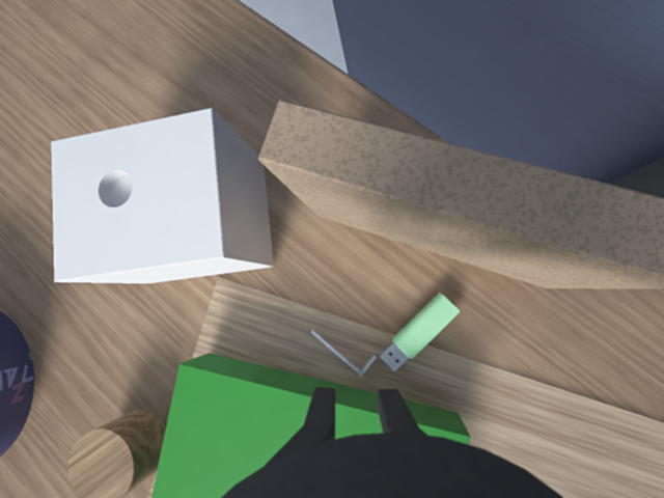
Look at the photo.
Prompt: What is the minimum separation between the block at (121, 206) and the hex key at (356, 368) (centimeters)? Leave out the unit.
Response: 4.8

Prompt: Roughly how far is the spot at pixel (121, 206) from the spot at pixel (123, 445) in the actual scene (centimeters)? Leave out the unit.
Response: 13.3

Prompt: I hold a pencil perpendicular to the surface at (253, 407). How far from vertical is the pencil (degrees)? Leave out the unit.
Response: 0

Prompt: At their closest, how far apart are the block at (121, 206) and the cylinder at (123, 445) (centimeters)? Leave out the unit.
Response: 8.2

